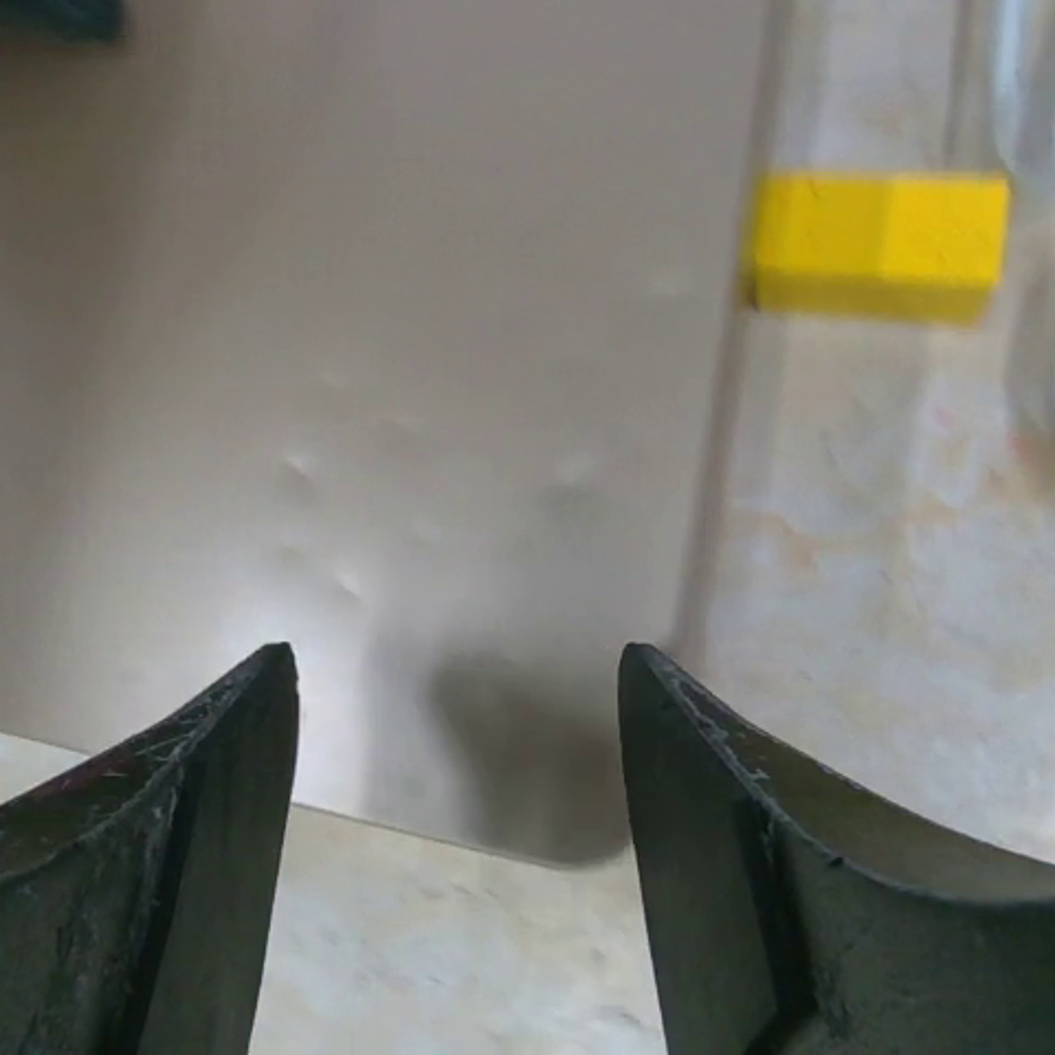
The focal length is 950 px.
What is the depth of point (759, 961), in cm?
7.7
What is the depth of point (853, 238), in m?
0.207
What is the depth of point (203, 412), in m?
0.198
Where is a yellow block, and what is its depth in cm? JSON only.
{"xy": [880, 245], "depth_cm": 20.5}
